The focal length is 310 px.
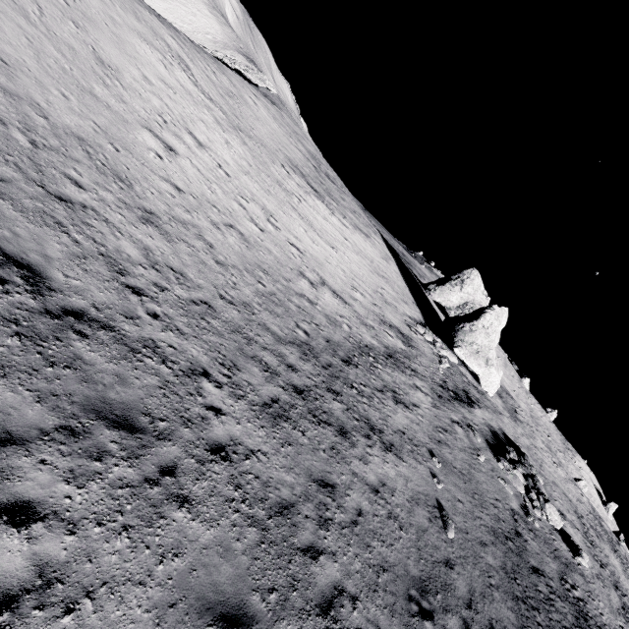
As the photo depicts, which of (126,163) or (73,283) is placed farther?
(126,163)

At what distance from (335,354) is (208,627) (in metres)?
10.6

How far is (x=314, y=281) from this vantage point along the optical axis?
60.9 feet

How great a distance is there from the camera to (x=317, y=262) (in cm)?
2036

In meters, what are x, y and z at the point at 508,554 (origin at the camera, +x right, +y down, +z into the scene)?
(8.01, 9.92, 12.98)

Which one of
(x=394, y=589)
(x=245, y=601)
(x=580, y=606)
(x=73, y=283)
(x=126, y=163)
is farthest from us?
(x=580, y=606)

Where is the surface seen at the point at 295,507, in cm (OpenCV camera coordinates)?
(-49, 497, 809)

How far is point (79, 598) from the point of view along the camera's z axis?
14.6 feet

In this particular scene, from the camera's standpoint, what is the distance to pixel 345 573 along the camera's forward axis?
306 inches

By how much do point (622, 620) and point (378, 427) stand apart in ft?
53.2

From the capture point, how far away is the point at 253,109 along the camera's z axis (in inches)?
1086

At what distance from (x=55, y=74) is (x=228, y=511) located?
52.7 feet

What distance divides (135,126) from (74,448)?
46.2ft

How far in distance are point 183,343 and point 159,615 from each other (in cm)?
581

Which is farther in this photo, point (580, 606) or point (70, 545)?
point (580, 606)

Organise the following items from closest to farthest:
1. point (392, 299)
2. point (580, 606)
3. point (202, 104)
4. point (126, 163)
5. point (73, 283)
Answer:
point (73, 283) < point (126, 163) < point (580, 606) < point (202, 104) < point (392, 299)

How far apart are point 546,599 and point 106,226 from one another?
21.2 m

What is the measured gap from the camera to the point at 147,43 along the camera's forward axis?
1844 centimetres

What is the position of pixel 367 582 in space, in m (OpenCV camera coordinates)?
(1.34, 6.82, 8.01)

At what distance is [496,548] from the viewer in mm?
12758

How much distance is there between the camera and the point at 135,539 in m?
5.33

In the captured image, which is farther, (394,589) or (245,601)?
(394,589)

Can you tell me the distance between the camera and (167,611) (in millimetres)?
5027
